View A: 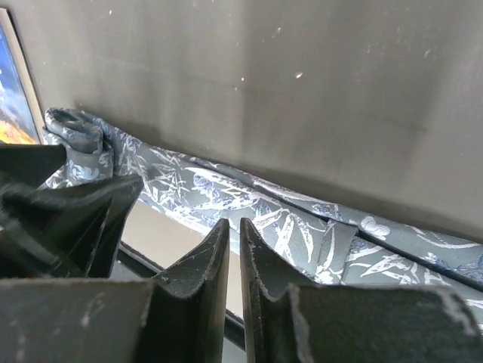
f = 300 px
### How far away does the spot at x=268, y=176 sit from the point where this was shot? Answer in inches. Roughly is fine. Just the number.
6

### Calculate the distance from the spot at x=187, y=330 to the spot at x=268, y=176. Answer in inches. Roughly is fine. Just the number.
5

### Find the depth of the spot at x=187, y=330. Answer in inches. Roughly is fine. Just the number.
2

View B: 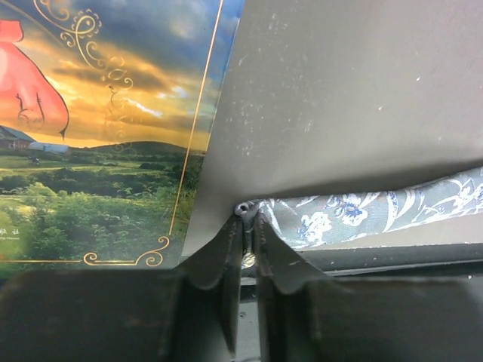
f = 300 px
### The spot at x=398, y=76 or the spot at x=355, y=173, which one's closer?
spot at x=398, y=76

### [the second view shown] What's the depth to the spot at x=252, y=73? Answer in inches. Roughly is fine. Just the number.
5

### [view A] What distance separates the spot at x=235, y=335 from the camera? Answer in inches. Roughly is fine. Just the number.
10

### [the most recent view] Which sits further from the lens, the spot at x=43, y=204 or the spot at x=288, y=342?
spot at x=43, y=204

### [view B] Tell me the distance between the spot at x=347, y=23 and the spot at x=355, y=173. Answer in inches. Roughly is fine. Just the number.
3

